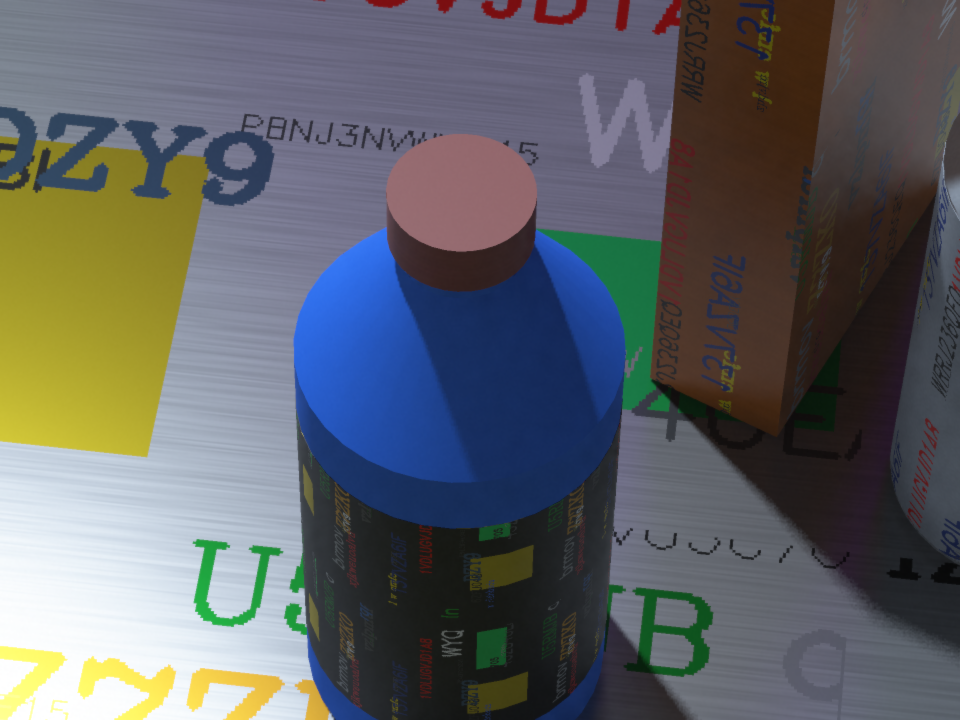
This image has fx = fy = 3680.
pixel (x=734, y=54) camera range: 803 mm.
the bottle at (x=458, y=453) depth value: 748 mm.
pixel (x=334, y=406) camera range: 756 mm.
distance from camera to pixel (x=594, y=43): 977 mm.
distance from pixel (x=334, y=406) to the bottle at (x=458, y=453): 28 mm.
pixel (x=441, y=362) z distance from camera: 742 mm.
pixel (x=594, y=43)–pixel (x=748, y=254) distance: 141 mm.
